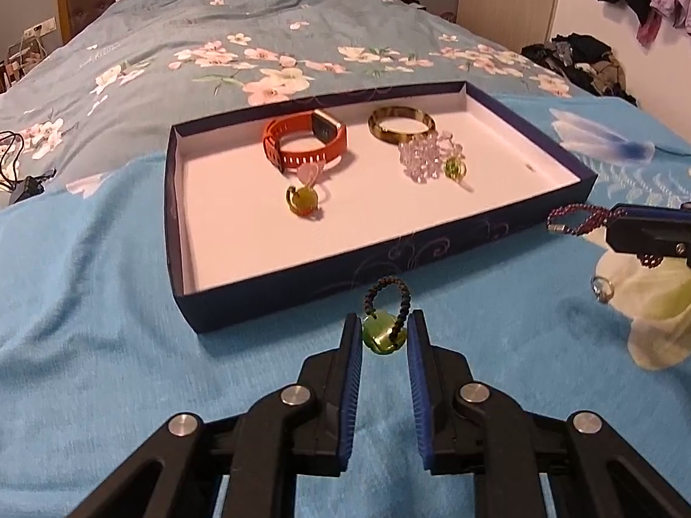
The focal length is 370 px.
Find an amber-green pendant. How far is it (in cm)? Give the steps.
Pixel: (376, 330)
Edge pixels: (368, 317), (396, 350)
Size in pixels = √((396 − 368)² + (350 − 317)²) = 43 px
Real size ≈ 1.6 cm
Distance from the camera = focal length × real size ÷ size in pixels = 370 × 1.6 ÷ 43 = 13.8 cm
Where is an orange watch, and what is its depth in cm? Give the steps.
Pixel: (332, 132)
Edge pixels: (264, 149), (346, 130)
Size in pixels = √((346 − 264)² + (149 − 130)²) = 84 px
Real size ≈ 6.5 cm
Distance from the camera = focal length × real size ÷ size in pixels = 370 × 6.5 ÷ 84 = 28.6 cm
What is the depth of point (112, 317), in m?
0.16
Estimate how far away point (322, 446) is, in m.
0.07
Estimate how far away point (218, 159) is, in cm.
28.4
